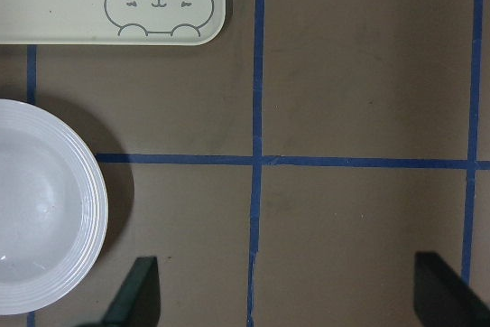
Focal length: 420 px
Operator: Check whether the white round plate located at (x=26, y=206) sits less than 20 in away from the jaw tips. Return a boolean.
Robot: True
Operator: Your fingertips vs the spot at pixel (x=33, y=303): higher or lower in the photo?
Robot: Higher
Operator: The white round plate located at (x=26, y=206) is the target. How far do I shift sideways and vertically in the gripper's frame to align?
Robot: 10.0 in to the left / 2.7 in down
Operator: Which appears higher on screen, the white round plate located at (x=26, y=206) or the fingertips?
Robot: The white round plate located at (x=26, y=206)
